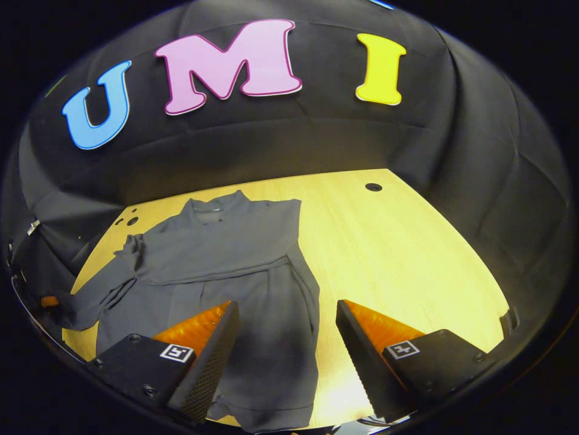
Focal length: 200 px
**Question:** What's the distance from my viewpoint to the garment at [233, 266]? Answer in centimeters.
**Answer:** I'd say 34.5 centimeters.

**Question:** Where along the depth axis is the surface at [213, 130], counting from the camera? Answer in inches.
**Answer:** 17.8 inches or so.

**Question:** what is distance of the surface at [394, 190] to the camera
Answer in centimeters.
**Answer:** 54.0 centimeters from the camera.

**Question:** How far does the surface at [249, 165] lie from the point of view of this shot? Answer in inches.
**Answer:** 23.1 inches from the camera.

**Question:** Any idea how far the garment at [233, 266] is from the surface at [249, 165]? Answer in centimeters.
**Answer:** Looks like 37.9 centimeters.

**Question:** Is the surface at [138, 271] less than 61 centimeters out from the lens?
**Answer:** Yes

